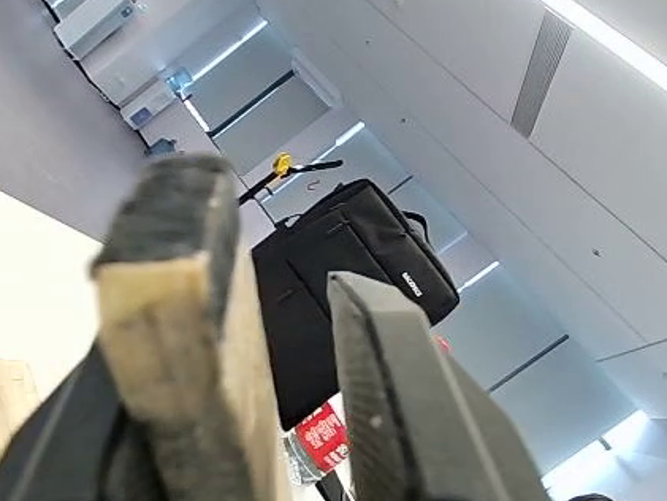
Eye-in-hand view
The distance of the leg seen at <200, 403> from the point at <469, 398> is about 3.4 cm.
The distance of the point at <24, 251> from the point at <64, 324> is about 7.9 cm.
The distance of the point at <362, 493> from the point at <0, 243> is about 42.9 cm.
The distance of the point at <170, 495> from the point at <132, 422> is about 1.4 cm.
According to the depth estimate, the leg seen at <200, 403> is 5.8 cm from the camera.
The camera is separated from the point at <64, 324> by 39.8 cm.
